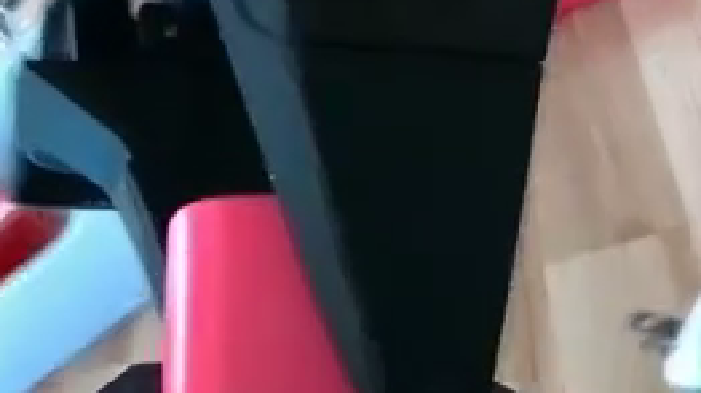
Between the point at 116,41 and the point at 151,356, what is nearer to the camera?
the point at 116,41

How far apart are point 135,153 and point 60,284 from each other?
0.802 ft

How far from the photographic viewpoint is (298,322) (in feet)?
0.274

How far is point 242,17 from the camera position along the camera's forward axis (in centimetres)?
8.0

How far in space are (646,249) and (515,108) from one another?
212mm

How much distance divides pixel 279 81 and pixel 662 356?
0.206 metres

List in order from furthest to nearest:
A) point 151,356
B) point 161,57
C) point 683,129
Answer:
1. point 151,356
2. point 683,129
3. point 161,57

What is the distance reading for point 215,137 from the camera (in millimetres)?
138

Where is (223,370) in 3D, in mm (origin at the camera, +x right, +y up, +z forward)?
(-12, -16, 80)

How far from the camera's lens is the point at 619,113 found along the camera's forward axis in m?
0.317

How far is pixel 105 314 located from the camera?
0.373m

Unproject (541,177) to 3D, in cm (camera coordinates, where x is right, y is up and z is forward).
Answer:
(6.5, 0.6, 31.6)

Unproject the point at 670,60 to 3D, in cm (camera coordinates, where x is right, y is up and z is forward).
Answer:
(10.8, 4.6, 32.1)

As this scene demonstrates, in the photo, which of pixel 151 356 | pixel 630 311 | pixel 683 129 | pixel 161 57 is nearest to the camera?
pixel 161 57

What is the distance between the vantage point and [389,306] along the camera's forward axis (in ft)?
0.258

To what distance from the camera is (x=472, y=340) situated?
0.081 meters

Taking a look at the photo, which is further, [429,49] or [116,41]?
[116,41]

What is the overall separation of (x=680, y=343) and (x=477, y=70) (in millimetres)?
166

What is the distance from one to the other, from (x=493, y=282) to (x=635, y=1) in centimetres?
29.3

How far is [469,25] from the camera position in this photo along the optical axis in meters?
0.079

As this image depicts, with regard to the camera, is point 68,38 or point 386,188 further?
point 68,38

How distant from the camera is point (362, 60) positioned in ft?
0.252

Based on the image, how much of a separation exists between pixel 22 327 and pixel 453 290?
322mm
